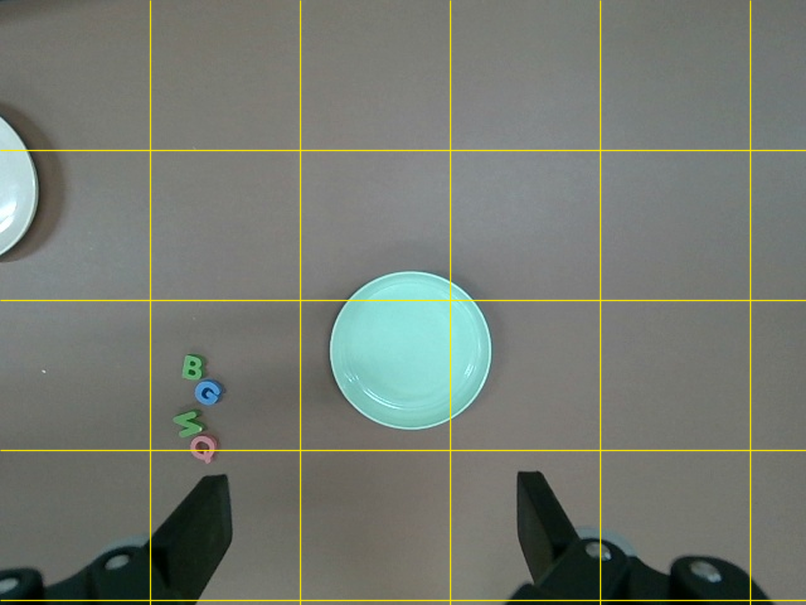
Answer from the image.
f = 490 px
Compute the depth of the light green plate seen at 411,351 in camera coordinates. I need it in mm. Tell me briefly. 621mm, roughly.
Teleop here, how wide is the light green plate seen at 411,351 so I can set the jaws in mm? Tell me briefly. Best guess: 200mm.
